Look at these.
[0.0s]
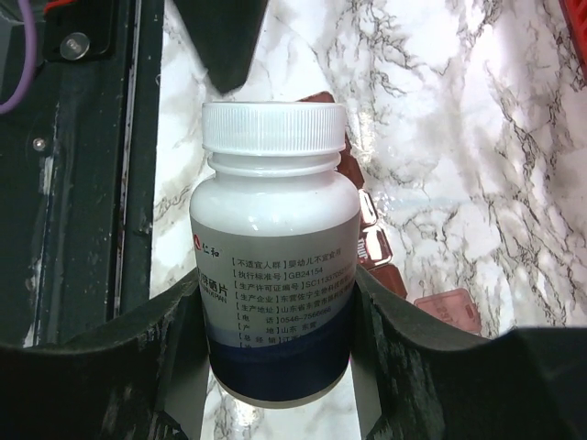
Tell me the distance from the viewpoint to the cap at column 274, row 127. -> Its depth is about 8.4 cm.
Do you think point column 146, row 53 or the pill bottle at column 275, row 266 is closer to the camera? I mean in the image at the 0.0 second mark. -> It's the pill bottle at column 275, row 266.
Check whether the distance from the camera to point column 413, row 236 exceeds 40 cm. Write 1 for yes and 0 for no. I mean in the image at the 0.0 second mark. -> 0
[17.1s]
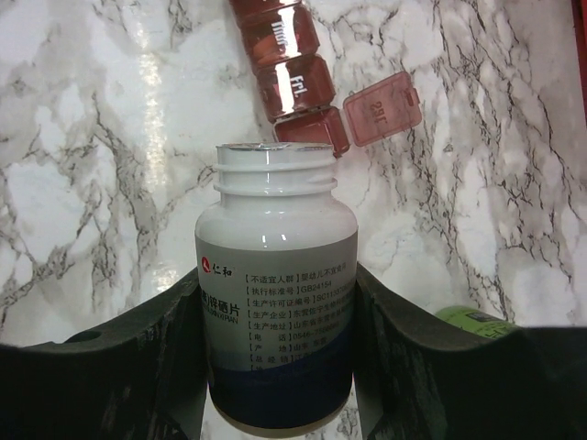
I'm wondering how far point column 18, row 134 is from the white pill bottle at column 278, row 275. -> Close to 20.2 cm.
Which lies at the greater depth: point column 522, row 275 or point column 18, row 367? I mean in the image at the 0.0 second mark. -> I think point column 522, row 275.
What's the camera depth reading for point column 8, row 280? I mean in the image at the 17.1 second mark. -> 20.3 cm from the camera.
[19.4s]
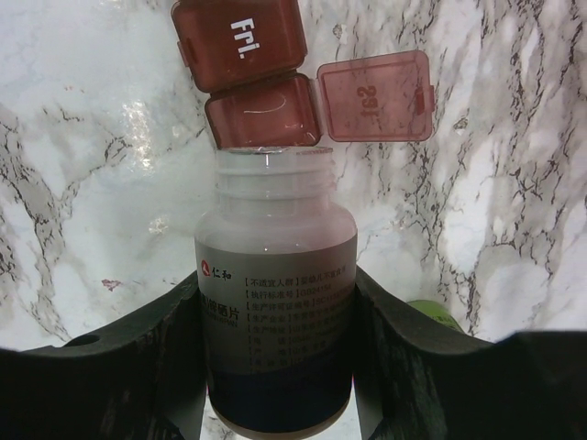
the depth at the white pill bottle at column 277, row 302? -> That's 9.5 cm.
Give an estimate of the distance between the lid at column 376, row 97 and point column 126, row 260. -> About 13.5 cm apart.
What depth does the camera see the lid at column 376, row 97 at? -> Roughly 11.7 cm.
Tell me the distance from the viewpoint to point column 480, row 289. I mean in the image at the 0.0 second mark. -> Its depth is about 26.1 cm.
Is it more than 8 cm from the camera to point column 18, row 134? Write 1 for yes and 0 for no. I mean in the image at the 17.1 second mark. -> 1
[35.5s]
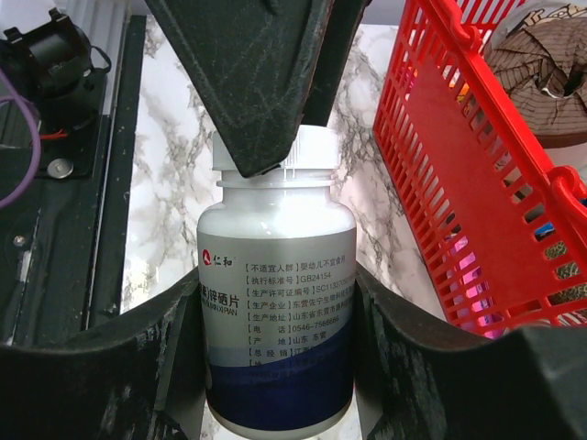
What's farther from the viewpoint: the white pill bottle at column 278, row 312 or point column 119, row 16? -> Point column 119, row 16 is deeper.
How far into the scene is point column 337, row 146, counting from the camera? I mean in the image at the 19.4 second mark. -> The depth is 16.1 cm.
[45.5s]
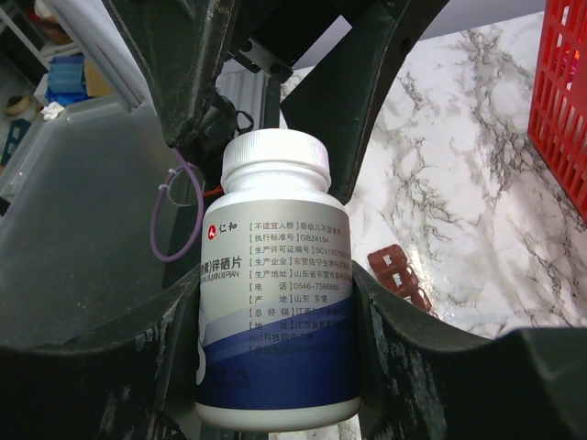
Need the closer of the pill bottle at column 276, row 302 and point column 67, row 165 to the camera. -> It's the pill bottle at column 276, row 302.
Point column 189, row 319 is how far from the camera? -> Roughly 10.5 cm.
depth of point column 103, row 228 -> Roughly 58.7 cm.
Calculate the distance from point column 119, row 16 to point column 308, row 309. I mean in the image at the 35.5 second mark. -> Around 70.7 cm.
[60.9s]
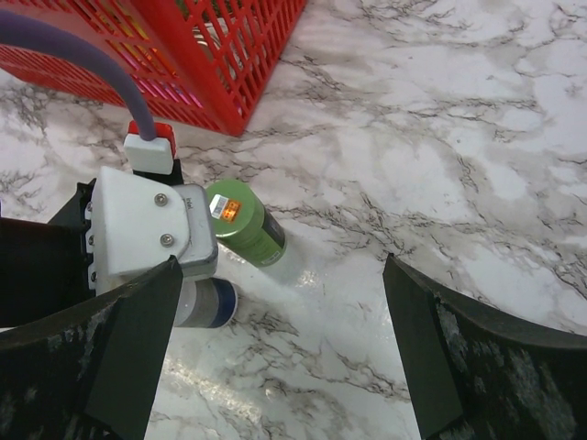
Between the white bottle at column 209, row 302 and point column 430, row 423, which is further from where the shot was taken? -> The white bottle at column 209, row 302, by depth.
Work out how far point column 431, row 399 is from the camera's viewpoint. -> About 10.1 cm.
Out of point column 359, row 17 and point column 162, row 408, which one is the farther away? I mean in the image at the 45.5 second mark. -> Point column 359, row 17 sits farther back.
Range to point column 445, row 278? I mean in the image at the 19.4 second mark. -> Around 20.3 cm.
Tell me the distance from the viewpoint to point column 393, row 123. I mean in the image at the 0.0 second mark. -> Close to 29.6 cm.
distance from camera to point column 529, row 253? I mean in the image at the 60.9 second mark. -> Roughly 32.2 cm from the viewpoint.
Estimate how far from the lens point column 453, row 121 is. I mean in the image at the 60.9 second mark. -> Roughly 37.7 cm.
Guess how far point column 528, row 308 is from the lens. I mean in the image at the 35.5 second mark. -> About 29.0 cm.
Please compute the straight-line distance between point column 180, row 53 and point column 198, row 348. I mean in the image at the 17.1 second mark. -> They're about 17.7 cm apart.
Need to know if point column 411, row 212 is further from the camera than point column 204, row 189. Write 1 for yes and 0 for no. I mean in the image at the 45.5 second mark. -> 0
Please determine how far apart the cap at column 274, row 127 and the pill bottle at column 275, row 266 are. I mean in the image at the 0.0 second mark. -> It's about 3.4 cm.
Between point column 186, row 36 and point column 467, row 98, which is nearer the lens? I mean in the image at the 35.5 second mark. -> Point column 186, row 36 is closest.
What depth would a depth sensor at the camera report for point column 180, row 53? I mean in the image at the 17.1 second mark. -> About 21.3 cm.
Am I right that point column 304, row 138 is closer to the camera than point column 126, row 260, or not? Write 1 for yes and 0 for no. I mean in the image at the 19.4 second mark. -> 1
